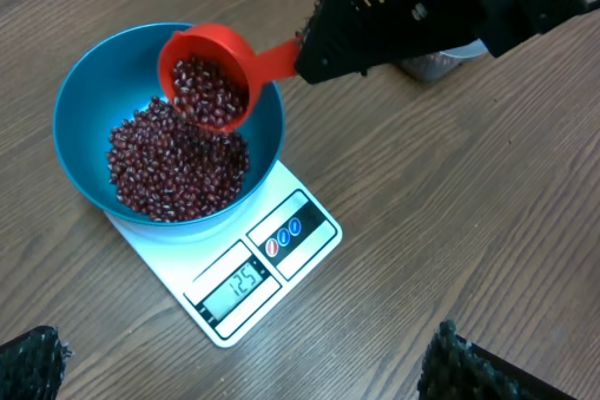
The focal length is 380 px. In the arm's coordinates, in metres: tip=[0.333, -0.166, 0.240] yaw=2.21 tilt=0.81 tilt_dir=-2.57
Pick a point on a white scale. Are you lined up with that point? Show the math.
White scale: at (180, 262)
Going straight down, the gripper lands at: (227, 351)
Gap right in the image ≈ -0.043 m
Gap up in the image ≈ 0.070 m
Image right, in the arm's axes = (cos(yaw), sin(yaw)) = (cos(2.21), sin(2.21)) = (-0.597, 0.803)
Image up, in the arm's axes = (-sin(yaw), cos(yaw)) = (-0.803, -0.597)
Move = gap right × image right + gap up × image up = -0.043 × (-0.597, 0.803) + 0.070 × (-0.803, -0.597) = (-0.031, -0.076) m
Goal = tip + move = (0.333, -0.166) + (-0.031, -0.076) = (0.302, -0.242) m
Length of the move = √((-0.031)² + (-0.076)²) = 0.082 m
Lined up (within 0.02 m)? 0.082 ≥ 0.02, so no
